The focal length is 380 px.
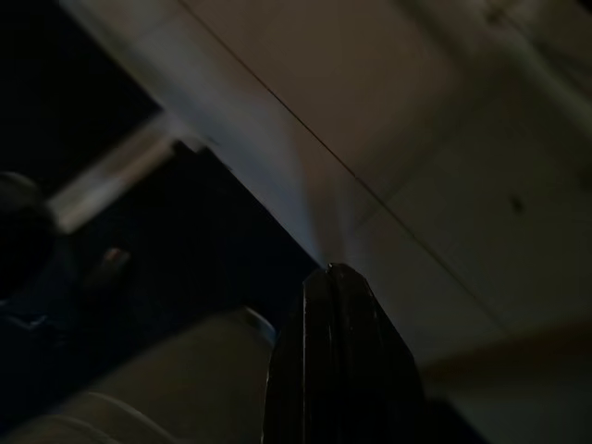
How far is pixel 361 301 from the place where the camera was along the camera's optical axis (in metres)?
0.082

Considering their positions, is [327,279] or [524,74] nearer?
[327,279]

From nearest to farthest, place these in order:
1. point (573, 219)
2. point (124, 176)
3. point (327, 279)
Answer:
point (327, 279), point (124, 176), point (573, 219)

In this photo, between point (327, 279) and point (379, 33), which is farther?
point (379, 33)

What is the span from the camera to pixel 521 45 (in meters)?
0.815

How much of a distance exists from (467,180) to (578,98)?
0.326 metres

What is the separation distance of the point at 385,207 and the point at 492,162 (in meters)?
0.272

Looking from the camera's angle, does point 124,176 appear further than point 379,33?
No

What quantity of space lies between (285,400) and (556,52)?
3.332ft

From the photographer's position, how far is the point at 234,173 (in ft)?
2.215

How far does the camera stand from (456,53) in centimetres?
81.3

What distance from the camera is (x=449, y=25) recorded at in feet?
2.647

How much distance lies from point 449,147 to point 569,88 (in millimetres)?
308

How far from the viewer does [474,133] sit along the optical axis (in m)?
0.816

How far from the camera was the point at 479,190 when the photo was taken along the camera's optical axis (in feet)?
2.619

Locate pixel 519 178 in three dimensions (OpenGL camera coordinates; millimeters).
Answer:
(481, 85, -805)

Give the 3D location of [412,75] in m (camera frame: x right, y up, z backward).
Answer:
(0.252, 0.310, -0.815)

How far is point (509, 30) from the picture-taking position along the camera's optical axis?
31.95 inches

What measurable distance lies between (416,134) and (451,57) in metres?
0.187

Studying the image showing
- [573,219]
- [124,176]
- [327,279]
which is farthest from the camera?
[573,219]

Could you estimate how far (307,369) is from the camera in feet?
0.223

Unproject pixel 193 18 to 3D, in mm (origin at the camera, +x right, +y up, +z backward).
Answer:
(-223, 431, -809)

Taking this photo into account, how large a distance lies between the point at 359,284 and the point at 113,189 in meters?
0.627
